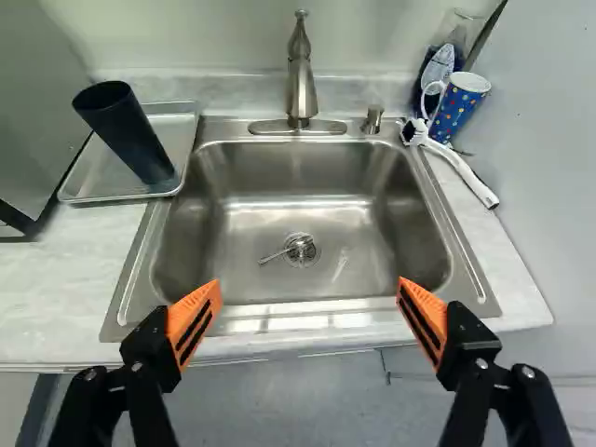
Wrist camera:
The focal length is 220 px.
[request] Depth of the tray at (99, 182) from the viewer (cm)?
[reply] Around 46.6 cm.
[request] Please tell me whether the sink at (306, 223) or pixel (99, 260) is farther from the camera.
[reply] The sink at (306, 223) sits farther back.
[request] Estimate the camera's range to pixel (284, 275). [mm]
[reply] Approximately 607 mm.
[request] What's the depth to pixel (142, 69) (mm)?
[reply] 534 mm.
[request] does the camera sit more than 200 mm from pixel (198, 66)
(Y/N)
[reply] Y
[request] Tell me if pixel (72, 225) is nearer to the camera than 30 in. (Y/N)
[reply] Y
